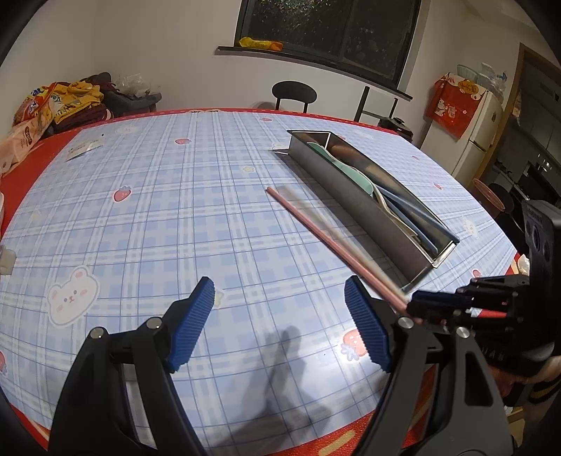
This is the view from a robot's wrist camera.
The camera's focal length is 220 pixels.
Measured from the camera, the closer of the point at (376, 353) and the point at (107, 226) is the point at (376, 353).
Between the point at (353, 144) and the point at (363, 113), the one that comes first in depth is the point at (353, 144).
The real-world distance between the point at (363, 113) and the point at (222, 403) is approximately 177.7 centimetres.
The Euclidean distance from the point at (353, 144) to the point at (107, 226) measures 49.9 centimetres.
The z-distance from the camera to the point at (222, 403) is 9.9 centimetres.
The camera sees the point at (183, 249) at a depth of 17.9 centimetres.
